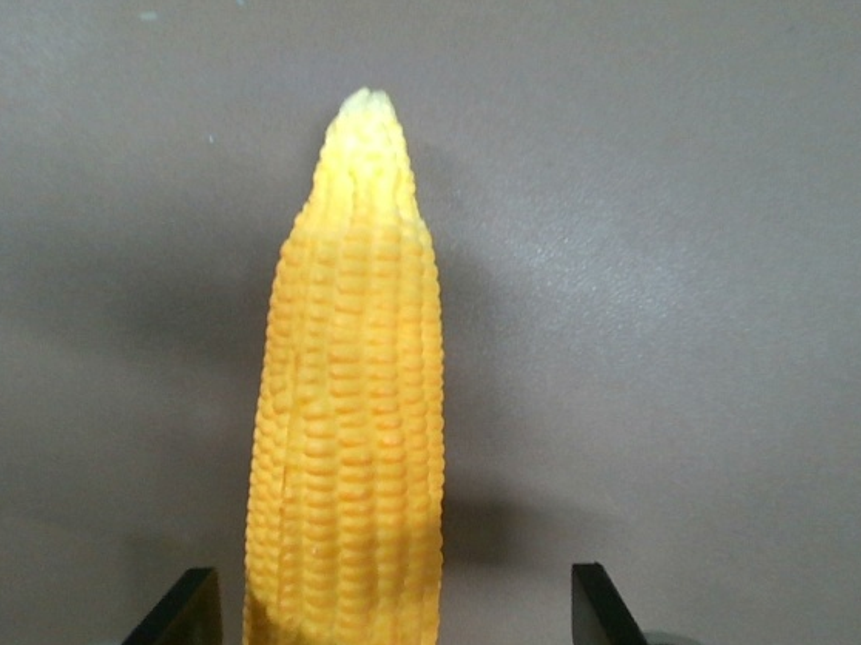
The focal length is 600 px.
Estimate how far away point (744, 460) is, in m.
0.17
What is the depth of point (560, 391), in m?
0.16
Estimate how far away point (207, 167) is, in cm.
15.3
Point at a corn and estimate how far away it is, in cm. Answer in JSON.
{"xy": [343, 533], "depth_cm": 12.5}
